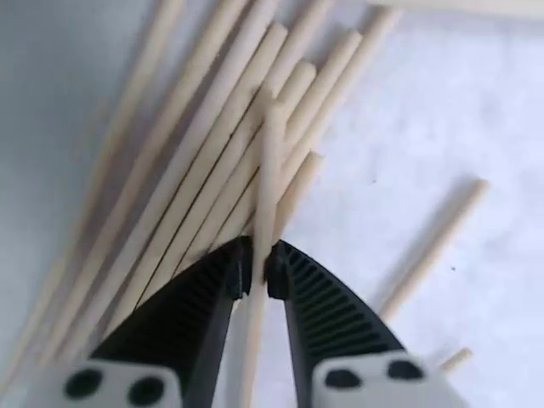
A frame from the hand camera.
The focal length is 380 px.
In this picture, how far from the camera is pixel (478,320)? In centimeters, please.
14.0
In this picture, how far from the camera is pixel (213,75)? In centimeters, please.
10.4
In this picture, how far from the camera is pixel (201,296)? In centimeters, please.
10.2
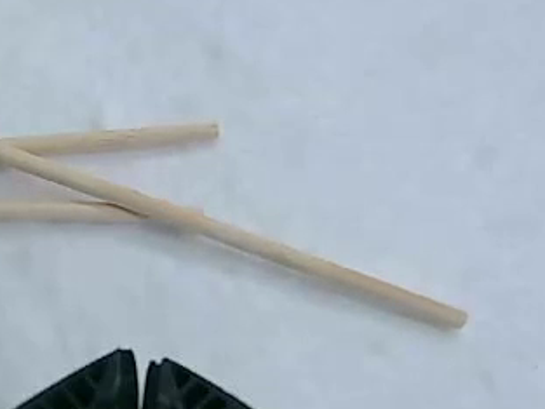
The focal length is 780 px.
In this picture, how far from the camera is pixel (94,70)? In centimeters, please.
24.8
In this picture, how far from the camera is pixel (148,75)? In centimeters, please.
24.7
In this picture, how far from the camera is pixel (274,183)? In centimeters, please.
22.9
